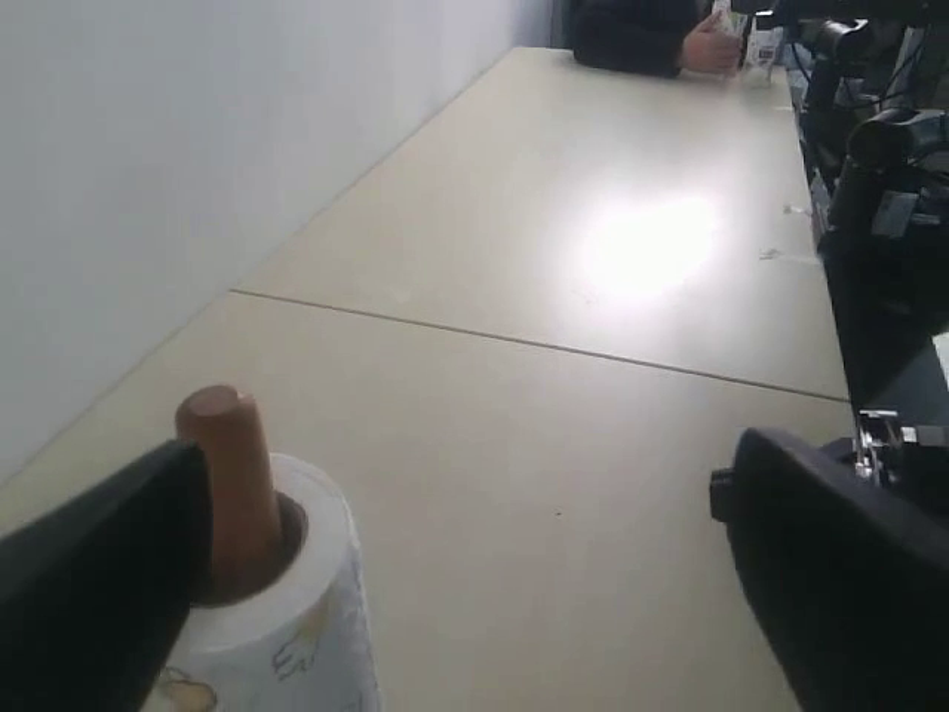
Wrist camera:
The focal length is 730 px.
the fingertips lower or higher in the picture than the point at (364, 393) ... lower
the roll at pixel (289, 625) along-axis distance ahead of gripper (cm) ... 7.1
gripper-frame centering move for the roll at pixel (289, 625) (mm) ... 55 left; 88 down
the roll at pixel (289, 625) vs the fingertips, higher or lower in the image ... lower
